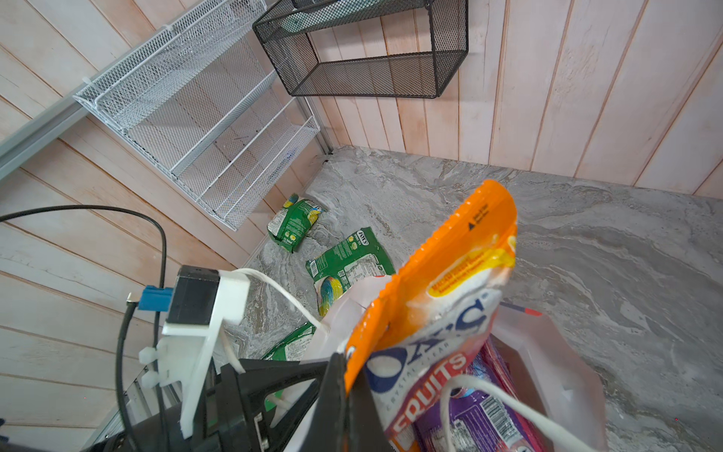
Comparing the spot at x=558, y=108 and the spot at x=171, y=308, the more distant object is the spot at x=558, y=108.
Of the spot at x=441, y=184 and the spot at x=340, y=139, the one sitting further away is the spot at x=340, y=139.
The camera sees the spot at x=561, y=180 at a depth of 48.0 centimetres.
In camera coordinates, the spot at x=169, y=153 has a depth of 52.3 centimetres.
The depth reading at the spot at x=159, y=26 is 47.1 centimetres.
